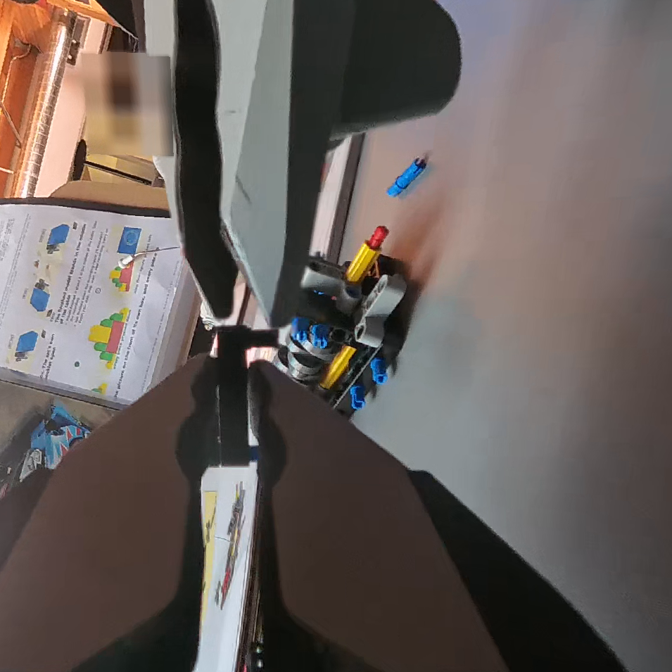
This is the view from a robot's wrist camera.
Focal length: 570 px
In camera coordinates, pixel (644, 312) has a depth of 5 in.
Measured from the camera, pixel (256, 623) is 10 in away.
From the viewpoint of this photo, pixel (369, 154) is 13 in away.
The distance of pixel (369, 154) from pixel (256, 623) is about 10 in.
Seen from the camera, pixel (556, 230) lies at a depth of 6 in.
